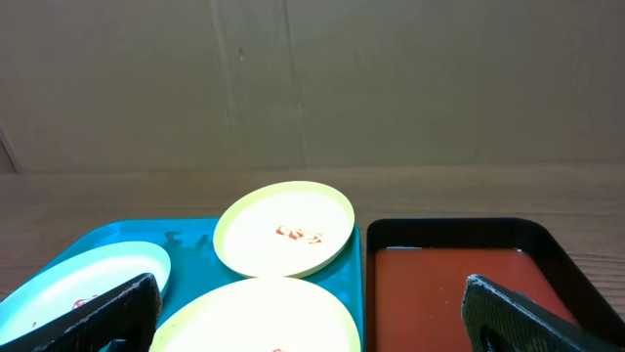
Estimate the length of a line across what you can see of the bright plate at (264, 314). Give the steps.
Actual span: about 16.6 cm
Opposite edges: (174, 314), (349, 314)
Span in pixels = 349 - 174 = 175 px
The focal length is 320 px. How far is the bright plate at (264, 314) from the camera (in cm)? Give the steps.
Distance from the camera = focal length * actual span / span in pixels = 320 * 16.6 / 175 = 30.4 cm
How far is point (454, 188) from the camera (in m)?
0.510
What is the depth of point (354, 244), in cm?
39.3
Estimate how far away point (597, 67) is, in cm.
48.6
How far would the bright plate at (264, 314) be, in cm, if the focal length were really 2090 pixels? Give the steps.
Distance from the camera = focal length * actual span / span in pixels = 2090 * 16.6 / 175 = 198.3 cm
